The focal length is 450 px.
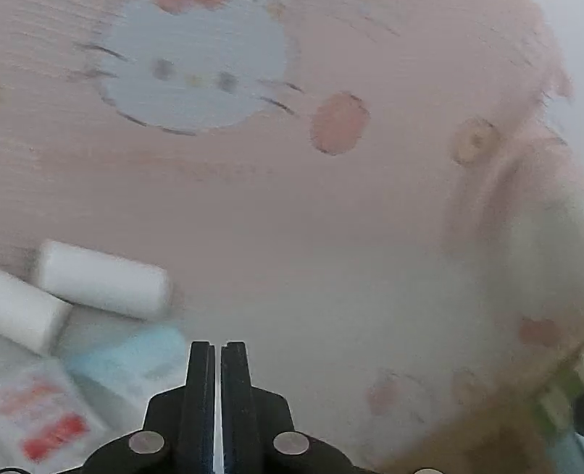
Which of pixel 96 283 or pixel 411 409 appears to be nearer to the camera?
pixel 96 283

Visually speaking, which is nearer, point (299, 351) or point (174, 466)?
point (174, 466)

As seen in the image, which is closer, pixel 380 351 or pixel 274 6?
pixel 274 6

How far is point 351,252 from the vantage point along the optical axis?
0.478m

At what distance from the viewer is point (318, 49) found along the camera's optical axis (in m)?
0.384

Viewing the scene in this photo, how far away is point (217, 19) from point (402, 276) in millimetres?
321

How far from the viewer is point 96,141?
0.318 m

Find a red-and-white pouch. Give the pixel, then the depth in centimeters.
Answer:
(37, 415), 24.4 centimeters

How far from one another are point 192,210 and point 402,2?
29.3 cm

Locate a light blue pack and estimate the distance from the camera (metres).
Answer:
(135, 365), 0.284 metres

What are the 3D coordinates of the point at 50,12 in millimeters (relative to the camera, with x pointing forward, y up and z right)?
(251, 162, -164)

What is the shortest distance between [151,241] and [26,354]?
0.497 feet

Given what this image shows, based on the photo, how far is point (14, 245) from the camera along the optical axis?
1.012ft

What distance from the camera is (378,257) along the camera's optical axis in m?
0.477

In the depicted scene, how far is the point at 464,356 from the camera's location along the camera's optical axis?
479 mm

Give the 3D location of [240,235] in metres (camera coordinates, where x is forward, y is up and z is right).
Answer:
(0.441, 0.001, -0.051)

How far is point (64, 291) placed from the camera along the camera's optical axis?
29.8 centimetres

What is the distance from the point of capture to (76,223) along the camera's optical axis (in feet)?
1.099

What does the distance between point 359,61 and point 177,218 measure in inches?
9.07
